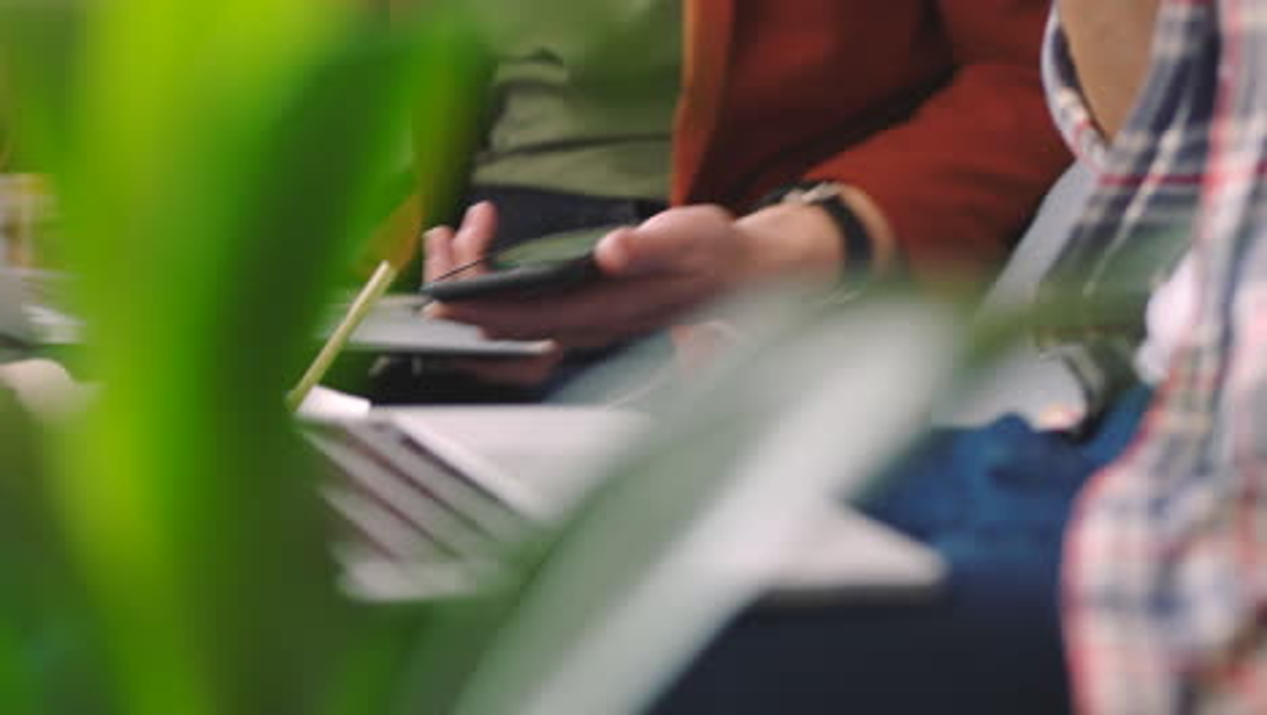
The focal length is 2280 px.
How far off is the black smartphone at pixel column 529, row 269 from whoever took this picture (inches)?
=> 57.6 inches
How far off is point column 318, row 570 from whoever took this picture (inches)?
=> 32.6 inches
How far off is point column 1254, row 277 from whoever took this picture (inches)?
=> 48.6 inches
How far off is point column 266, row 548 from whoever took this picture (inches)?
=> 32.3 inches
How far off is point column 174, row 385 from whoever took this picture (inches)?
=> 31.7 inches
Please estimate how far point column 266, row 548 lies from the black smartphone at pixel column 529, row 269. In inches, please.
=> 25.9 inches
What's the distance between point column 1254, row 277 and point column 318, row 570 (inches)?
=> 24.4 inches
